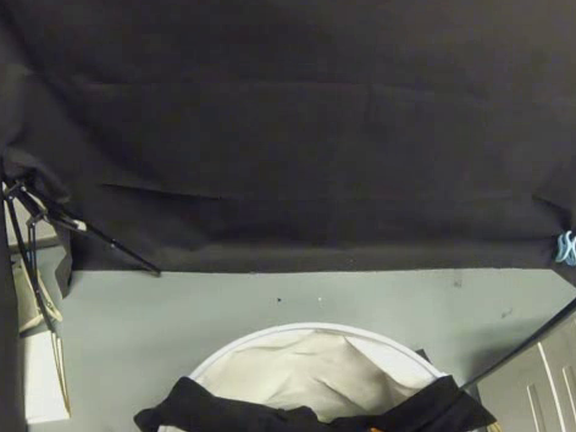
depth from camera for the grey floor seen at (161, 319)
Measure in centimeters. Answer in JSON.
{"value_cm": 98.8}
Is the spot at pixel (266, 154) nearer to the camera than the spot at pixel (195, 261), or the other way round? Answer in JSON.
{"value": "spot at pixel (266, 154)"}
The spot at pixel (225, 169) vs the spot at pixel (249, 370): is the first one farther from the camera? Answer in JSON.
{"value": true}
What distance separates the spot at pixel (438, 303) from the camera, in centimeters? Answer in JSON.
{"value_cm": 113.0}
